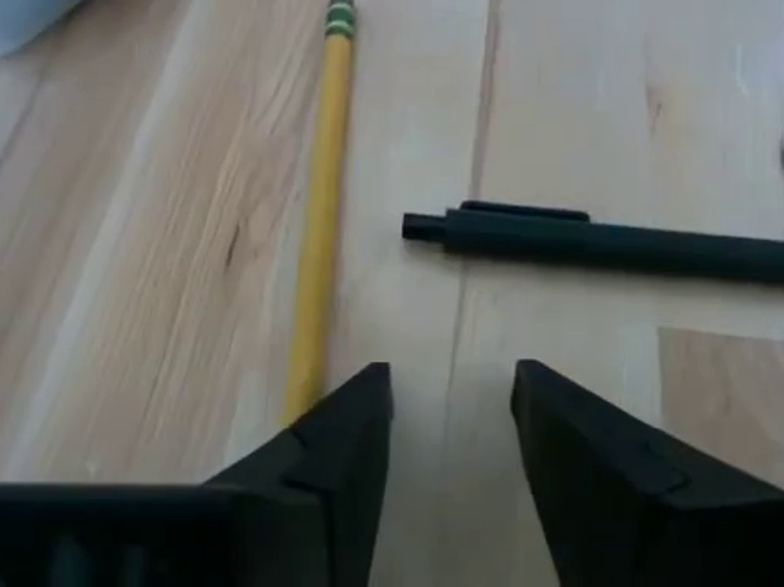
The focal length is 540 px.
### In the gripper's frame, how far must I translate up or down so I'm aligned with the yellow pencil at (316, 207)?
1.2 in up

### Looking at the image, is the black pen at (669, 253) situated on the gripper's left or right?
right

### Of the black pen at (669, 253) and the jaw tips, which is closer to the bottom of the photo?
the jaw tips

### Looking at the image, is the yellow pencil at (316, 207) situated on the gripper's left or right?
left

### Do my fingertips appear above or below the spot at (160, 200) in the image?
below

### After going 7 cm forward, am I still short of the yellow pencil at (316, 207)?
no

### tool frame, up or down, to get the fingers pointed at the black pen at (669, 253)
up

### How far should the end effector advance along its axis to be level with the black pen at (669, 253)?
0.6 in

